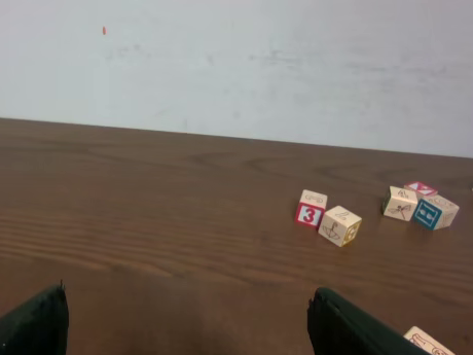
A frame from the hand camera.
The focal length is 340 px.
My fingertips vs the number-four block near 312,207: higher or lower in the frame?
lower
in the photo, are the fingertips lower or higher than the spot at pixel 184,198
lower
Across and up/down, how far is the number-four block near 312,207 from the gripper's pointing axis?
right 14.1 cm and down 12.0 cm
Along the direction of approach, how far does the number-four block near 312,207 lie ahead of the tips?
approximately 26.4 cm
